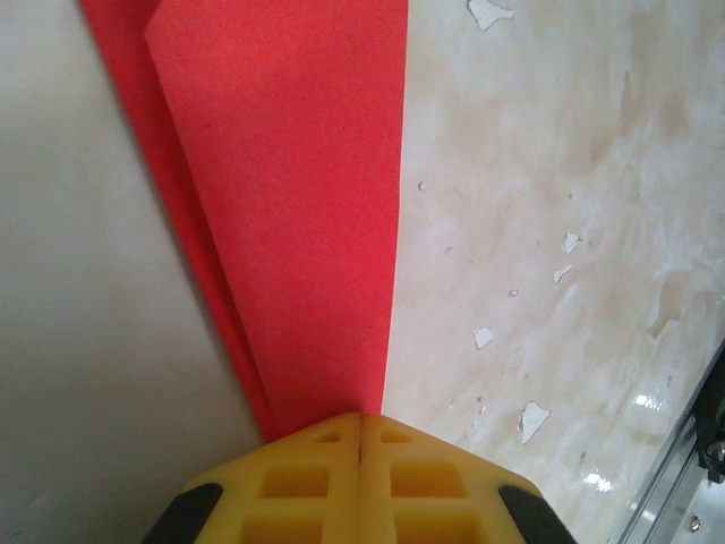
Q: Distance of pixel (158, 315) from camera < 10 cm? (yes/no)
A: yes
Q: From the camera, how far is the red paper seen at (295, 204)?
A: about 7.4 cm
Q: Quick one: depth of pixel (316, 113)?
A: about 7.3 cm
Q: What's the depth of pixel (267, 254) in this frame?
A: about 7.3 cm
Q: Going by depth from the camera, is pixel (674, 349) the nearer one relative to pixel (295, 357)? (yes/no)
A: no
